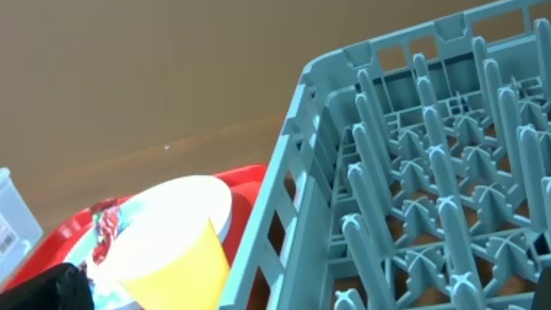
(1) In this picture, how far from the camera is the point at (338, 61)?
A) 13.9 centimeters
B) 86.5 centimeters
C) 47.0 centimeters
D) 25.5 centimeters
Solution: C
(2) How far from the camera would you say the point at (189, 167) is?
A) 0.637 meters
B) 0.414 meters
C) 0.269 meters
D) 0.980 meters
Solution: A
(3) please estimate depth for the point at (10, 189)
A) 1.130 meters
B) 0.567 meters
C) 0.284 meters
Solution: B
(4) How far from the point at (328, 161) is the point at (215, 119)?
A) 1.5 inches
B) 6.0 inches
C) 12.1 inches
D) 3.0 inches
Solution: C
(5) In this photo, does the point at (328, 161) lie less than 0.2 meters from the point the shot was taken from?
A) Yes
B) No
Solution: B
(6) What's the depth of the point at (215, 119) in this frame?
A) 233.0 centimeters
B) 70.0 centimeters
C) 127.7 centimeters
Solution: B
